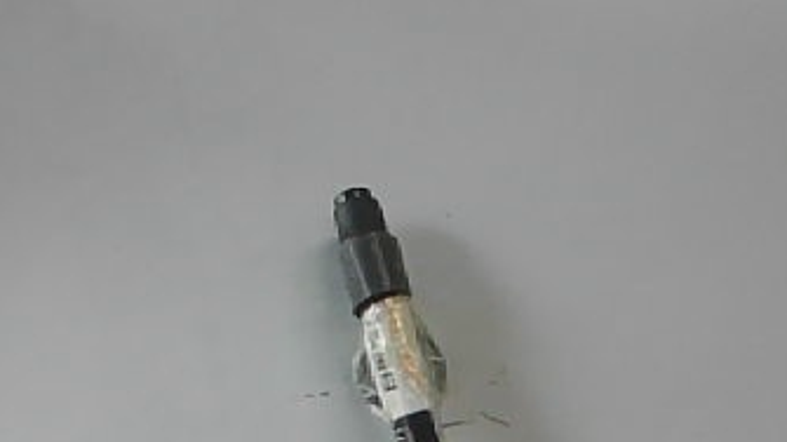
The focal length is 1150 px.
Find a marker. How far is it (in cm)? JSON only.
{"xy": [398, 353], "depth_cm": 36.0}
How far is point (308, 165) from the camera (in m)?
0.402
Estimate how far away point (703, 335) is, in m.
0.384
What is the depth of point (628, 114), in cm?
40.1
